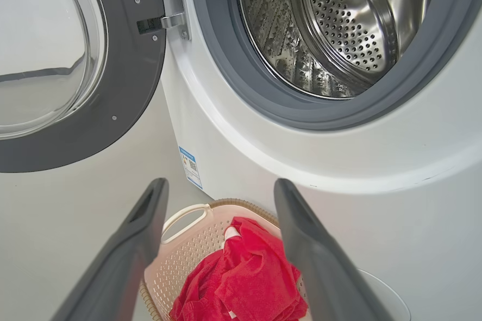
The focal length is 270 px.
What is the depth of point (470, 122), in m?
0.22
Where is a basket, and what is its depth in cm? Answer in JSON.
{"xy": [197, 240], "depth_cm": 51.7}
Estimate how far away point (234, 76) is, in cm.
42.8
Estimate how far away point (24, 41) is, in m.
0.37
